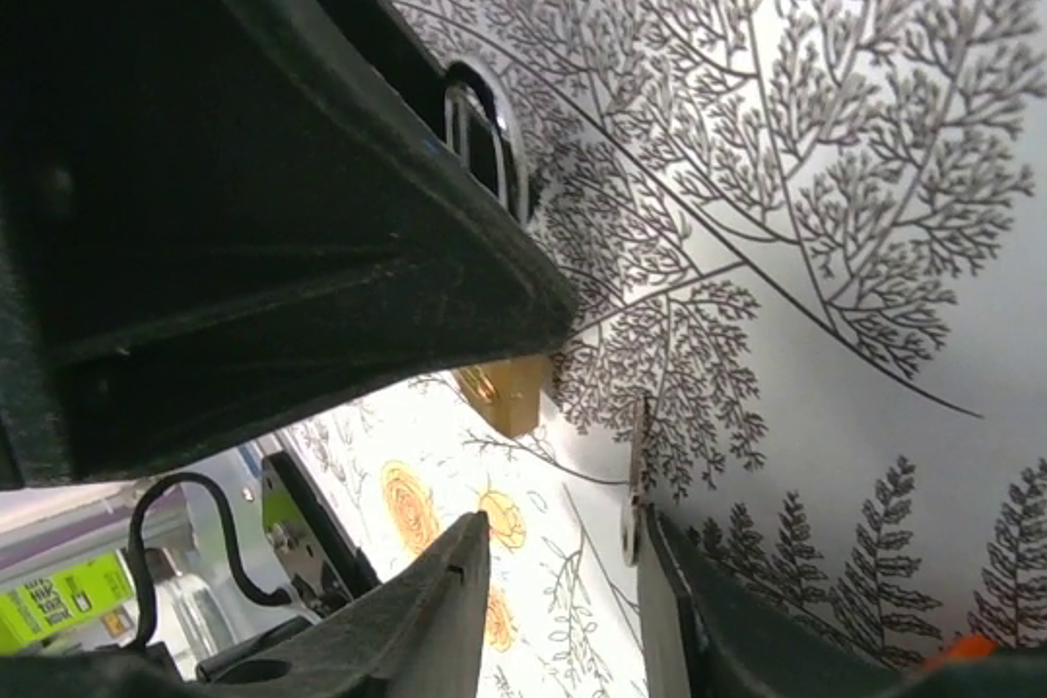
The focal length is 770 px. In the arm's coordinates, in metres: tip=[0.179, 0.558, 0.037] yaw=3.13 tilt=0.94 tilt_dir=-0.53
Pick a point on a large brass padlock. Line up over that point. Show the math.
Large brass padlock: pixel (504, 387)
Going straight down, the gripper lands at: (620, 503)
Error right in the image: about -0.018 m
Error up in the image: about 0.024 m
Image right, in the arm's axes = (cos(yaw), sin(yaw)) = (cos(3.13), sin(3.13)) = (-1.000, 0.012)
Image up, in the arm's axes = (-sin(yaw), cos(yaw)) = (-0.012, -1.000)
Move = error right * image right + error up * image up = -0.018 * (-1.000, 0.012) + 0.024 * (-0.012, -1.000) = (0.018, -0.024) m
Target = tip + move = (0.179, 0.558) + (0.018, -0.024) = (0.197, 0.534) m
Length of the move = sqrt(0.018^2 + (-0.024)^2) = 0.030 m
Lined up already (within 0.02 m)? 0.030 >= 0.02, so no
